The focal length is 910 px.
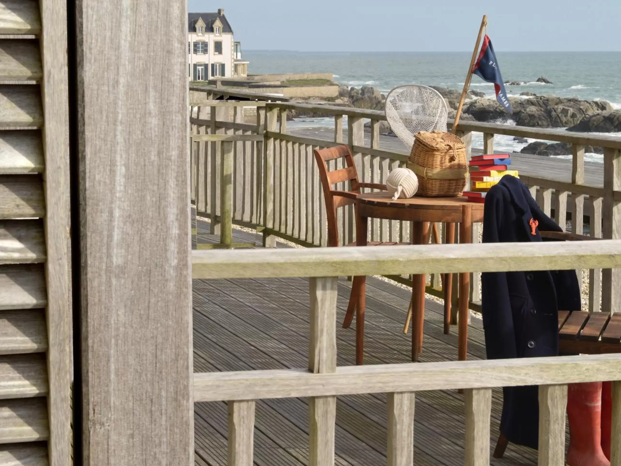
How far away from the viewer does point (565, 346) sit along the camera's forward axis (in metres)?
3.13

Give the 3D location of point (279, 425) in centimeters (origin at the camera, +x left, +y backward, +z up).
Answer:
(12, -355, -75)

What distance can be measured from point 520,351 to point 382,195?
146 cm

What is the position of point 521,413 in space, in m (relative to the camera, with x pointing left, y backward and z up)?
(-0.73, -3.14, -0.62)

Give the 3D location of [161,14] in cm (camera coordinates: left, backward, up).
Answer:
(27, -165, 39)

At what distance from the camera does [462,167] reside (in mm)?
4261

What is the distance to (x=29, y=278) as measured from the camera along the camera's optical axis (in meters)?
1.73

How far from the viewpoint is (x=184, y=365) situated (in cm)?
174

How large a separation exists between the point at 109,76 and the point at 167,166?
19cm

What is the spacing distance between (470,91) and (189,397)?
3045 inches

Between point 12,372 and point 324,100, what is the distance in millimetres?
66620

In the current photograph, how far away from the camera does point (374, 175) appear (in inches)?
226

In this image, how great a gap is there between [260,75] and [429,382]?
7907 centimetres

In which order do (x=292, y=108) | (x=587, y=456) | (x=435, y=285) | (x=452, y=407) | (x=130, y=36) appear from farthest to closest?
(x=292, y=108), (x=435, y=285), (x=452, y=407), (x=587, y=456), (x=130, y=36)

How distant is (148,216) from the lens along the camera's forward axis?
5.54ft

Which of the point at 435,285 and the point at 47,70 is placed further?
the point at 435,285

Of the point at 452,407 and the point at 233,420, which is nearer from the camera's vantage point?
the point at 233,420

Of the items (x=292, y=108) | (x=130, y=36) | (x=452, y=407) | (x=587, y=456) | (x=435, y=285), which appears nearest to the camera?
(x=130, y=36)

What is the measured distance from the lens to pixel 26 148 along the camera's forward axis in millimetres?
1706

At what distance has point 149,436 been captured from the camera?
5.69ft

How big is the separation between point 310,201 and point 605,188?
8.63ft

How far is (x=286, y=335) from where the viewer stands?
15.7ft

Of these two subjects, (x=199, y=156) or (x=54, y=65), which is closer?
(x=54, y=65)
